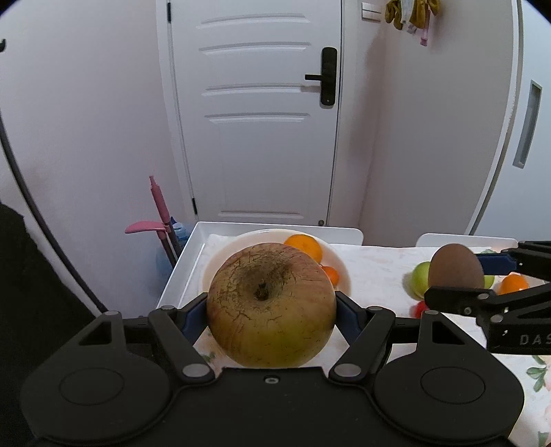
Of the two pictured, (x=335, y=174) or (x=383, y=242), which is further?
(x=335, y=174)

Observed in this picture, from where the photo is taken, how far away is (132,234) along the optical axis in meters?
0.918

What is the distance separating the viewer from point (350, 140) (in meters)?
1.119

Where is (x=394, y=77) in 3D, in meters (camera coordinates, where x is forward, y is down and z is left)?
(0.772, -0.630, -0.478)

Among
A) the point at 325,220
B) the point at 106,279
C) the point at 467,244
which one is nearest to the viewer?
the point at 467,244

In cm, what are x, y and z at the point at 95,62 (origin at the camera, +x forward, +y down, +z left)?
(52.1, -55.9, 56.0)

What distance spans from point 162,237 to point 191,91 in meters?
0.830

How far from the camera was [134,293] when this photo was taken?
0.929 meters

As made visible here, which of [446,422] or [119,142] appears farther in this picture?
[119,142]

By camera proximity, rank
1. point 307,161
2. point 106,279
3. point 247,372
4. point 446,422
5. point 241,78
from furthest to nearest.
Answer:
point 307,161 > point 241,78 > point 106,279 > point 247,372 > point 446,422

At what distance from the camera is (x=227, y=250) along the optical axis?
369mm

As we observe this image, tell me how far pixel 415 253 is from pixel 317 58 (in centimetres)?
93.9

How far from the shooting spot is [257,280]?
123mm

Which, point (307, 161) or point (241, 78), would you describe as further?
point (307, 161)

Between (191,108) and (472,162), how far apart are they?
1.144m

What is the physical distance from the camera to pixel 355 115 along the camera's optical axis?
3.409 ft

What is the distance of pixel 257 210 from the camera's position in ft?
4.695

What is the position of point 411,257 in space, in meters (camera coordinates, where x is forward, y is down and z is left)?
(0.392, 0.032, -0.237)

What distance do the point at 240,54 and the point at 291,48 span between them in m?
0.222

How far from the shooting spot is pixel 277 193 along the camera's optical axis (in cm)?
134.9

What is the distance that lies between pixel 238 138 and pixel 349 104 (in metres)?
0.546

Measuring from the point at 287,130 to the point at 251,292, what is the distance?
3.732 feet

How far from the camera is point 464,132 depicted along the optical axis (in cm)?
43.1
